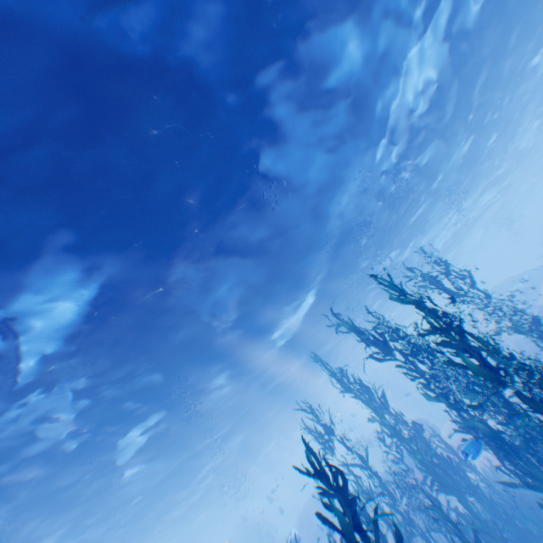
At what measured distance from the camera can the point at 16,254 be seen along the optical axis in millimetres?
6203

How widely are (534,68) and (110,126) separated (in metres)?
26.8

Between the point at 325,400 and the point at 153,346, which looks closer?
the point at 153,346

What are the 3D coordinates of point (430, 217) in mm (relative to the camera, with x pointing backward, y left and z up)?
(-22672, -13284, 4499)

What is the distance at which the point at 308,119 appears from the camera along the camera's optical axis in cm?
910

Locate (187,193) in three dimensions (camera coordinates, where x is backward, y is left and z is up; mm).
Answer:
(-7938, 2468, 2270)

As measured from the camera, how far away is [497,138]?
2178 centimetres

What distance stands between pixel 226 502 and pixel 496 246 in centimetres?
7619

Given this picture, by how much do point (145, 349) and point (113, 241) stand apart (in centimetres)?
507

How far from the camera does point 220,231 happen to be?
951cm

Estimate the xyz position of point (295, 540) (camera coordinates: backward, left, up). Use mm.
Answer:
(-9523, -848, -9449)

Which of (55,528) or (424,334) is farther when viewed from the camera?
(55,528)

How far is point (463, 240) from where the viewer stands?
3656 centimetres

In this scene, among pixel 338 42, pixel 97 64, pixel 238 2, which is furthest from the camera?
pixel 338 42

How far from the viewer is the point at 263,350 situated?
17328 millimetres

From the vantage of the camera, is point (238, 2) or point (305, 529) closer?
point (238, 2)

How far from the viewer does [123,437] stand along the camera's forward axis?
13125 mm

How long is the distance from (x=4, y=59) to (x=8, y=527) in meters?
17.5

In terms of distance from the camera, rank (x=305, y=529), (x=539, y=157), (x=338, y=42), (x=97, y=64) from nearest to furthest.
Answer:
(x=97, y=64) < (x=338, y=42) < (x=305, y=529) < (x=539, y=157)

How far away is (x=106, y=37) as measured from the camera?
16.8 feet

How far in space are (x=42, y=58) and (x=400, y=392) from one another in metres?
45.5

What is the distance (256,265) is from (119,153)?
6.77m

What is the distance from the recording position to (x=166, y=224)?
319 inches
